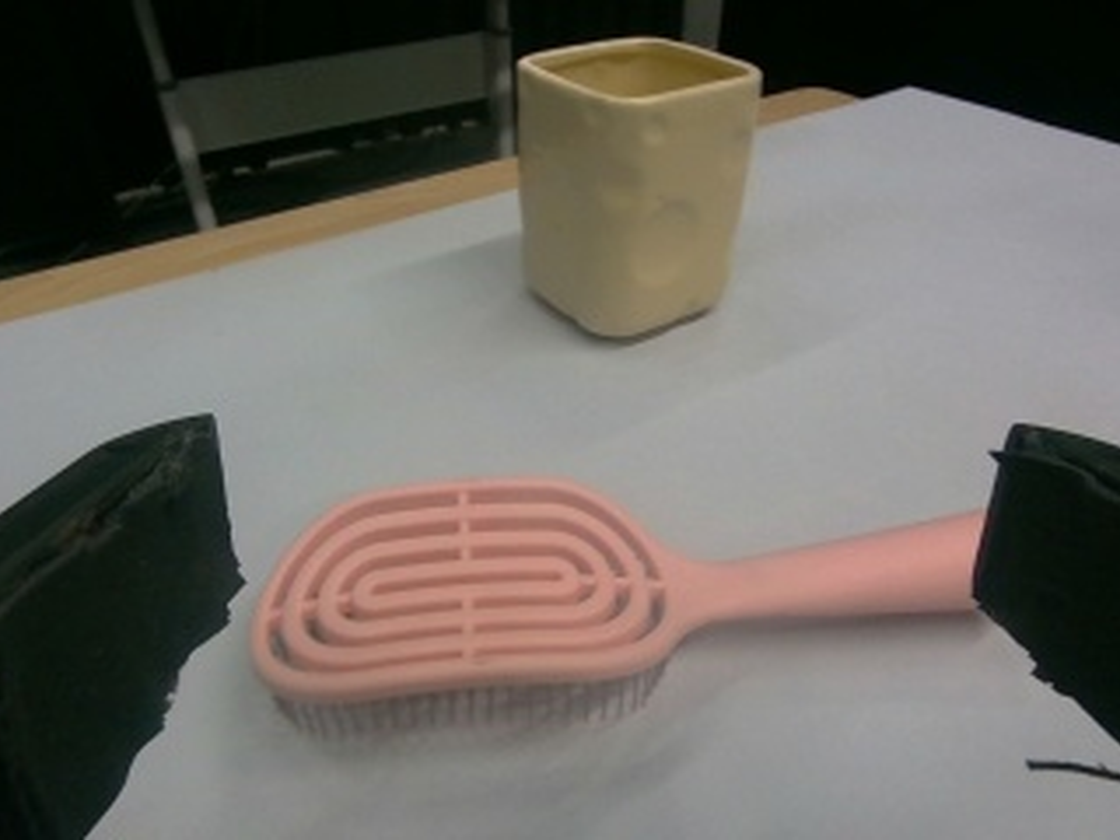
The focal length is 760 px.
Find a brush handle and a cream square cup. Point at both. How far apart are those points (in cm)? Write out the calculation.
Brush handle: at (901, 568), depth ≈ 21.5 cm
Cream square cup: at (638, 106), depth ≈ 28.0 cm
Difference in the image plane ≈ 17.1 cm
Depth difference = 28.0 − 21.5 = 6.5 cm
Total distance = √(difference in the image plane² + depth difference²) = √(17.1² + 6.5²) = 18.3 cm
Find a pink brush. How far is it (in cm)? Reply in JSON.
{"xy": [474, 600], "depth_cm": 20.1}
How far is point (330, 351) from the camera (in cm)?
35.1
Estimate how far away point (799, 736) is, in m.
0.21
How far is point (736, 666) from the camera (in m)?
0.22
